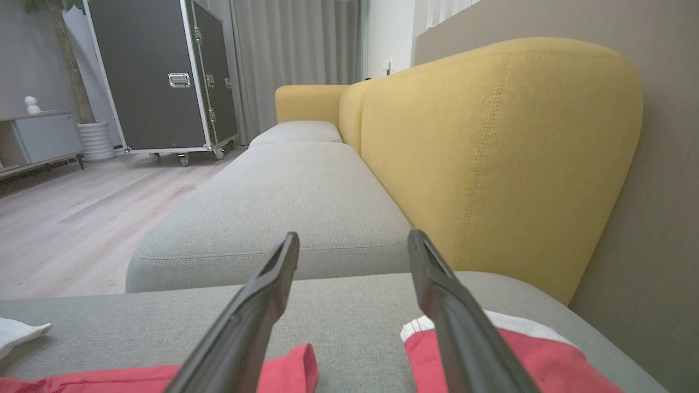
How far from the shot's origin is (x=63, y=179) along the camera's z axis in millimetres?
2002

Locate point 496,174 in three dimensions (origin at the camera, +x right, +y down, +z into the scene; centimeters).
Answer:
(22.6, -6.7, 41.0)

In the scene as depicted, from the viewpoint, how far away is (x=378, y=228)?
531 millimetres

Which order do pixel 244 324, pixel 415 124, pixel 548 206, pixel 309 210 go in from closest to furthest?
1. pixel 244 324
2. pixel 548 206
3. pixel 309 210
4. pixel 415 124

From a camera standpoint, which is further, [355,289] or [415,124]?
[415,124]

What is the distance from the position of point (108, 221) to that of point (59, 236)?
0.200 metres

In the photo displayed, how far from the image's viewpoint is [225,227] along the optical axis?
1.653 ft

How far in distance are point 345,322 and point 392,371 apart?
0.068 metres

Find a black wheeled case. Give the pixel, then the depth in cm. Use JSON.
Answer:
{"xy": [159, 77], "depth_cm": 201.9}

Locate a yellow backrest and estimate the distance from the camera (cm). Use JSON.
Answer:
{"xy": [491, 153], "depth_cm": 40.1}

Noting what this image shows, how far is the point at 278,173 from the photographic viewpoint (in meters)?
0.777

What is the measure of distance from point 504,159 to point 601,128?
0.489ft

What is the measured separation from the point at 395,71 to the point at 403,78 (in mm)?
1196

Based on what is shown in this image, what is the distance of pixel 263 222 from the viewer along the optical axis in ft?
1.707

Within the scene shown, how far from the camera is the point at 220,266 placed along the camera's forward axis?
455mm

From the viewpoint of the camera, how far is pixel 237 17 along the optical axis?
110.95 inches

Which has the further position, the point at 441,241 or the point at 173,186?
the point at 173,186

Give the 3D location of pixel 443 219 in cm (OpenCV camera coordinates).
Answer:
(17.3, 0.3, 49.5)

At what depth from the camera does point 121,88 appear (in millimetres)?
2016

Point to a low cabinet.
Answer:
(38, 137)
